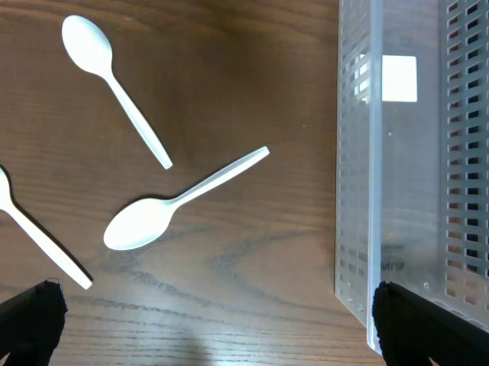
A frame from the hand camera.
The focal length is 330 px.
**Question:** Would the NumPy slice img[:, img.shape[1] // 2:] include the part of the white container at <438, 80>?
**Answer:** Yes.

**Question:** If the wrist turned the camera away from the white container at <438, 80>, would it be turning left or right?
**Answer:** Left.

